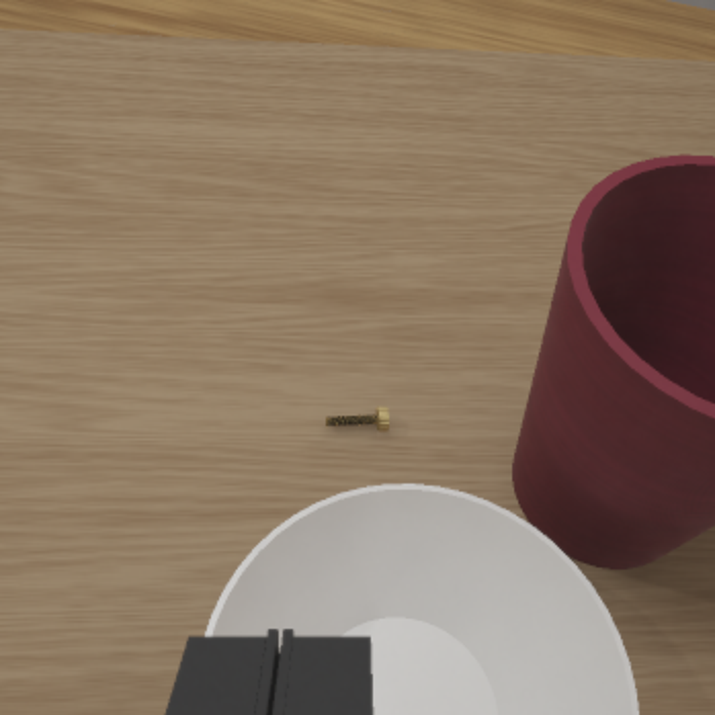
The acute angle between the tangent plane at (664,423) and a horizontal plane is 83 deg.
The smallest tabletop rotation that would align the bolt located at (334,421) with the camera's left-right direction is 6 deg.
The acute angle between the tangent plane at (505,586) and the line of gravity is 36 deg.
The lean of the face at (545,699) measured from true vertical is 37 deg.
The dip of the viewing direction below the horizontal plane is 54 deg.
